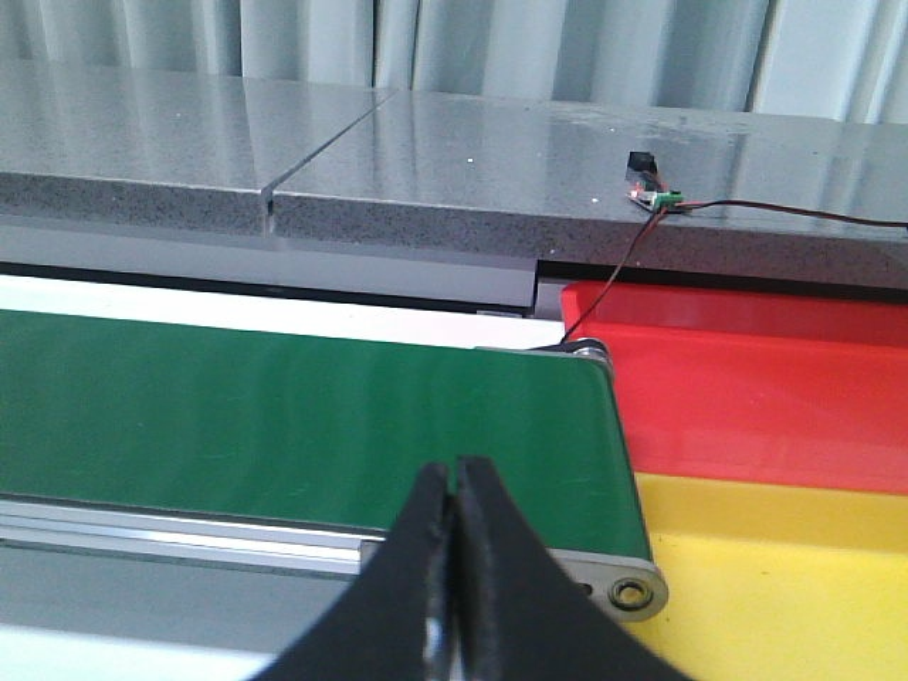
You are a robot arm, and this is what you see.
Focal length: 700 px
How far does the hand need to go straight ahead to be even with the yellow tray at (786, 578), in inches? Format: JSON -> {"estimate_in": 7.2}
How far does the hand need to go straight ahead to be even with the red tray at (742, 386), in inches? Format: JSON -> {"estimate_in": 14.5}
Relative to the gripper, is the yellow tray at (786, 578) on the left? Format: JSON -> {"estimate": false}
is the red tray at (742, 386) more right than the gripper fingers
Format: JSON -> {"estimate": true}
